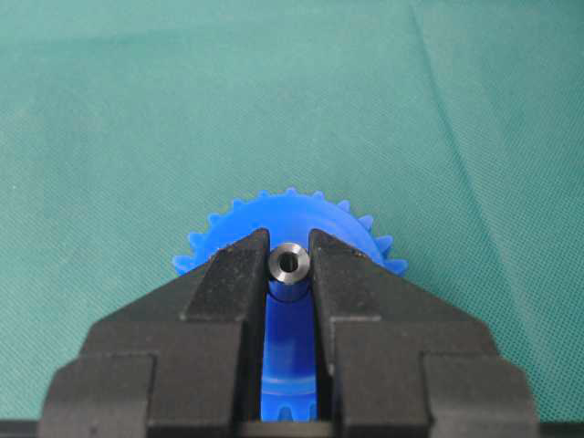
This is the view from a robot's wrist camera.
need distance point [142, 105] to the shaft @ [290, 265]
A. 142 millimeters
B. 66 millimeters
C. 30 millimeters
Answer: A.
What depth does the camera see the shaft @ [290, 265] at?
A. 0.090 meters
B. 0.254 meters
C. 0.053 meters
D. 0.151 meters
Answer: D.
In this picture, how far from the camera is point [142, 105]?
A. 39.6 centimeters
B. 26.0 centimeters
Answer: B.
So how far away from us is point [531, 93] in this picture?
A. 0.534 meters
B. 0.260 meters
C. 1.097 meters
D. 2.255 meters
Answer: B.
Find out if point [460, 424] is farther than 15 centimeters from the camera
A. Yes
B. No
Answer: B.
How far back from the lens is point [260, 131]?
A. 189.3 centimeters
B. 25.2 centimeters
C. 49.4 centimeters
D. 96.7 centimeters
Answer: B.
